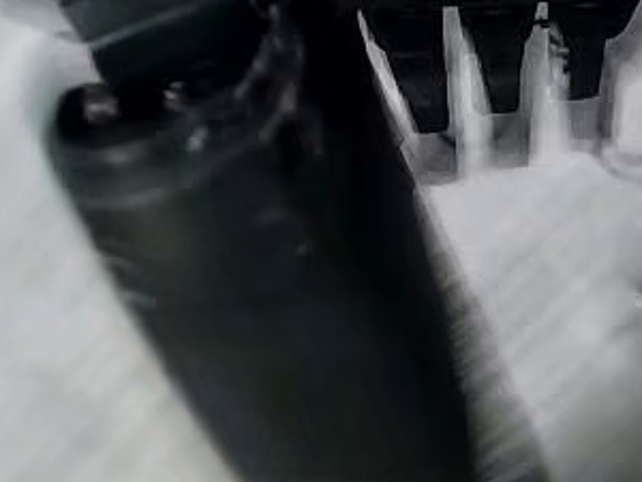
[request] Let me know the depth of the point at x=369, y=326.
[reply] 0.069 meters.
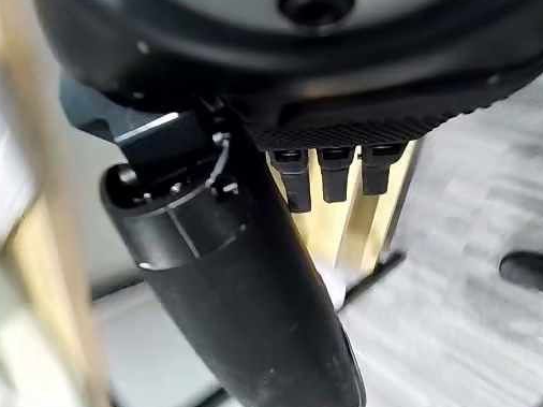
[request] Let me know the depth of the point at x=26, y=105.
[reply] 0.164 meters.
